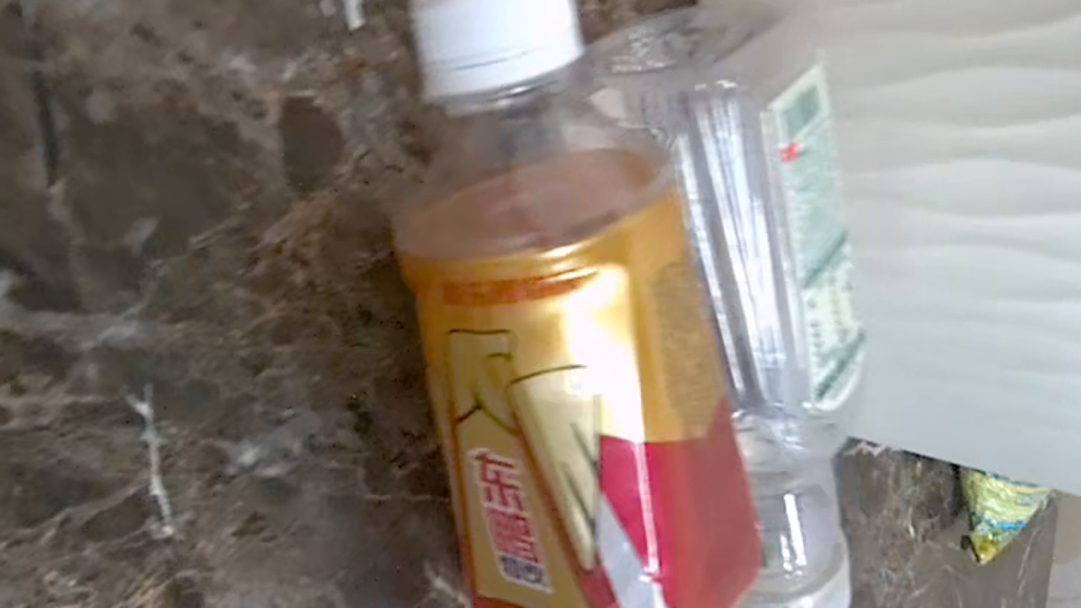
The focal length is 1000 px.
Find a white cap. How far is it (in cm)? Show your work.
Location: (495, 26)
Edges: (415, 44), (575, 12)
Apparent span = √((575 - 415)² + (44 - 12)²) = 163 px
Real span ≈ 3.0 cm
Depth = focal length · real span / apparent span = 1000 · 3.0 / 163 = 18.4 cm
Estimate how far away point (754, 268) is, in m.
0.22
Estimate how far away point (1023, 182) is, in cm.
23.1
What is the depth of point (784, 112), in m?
0.22
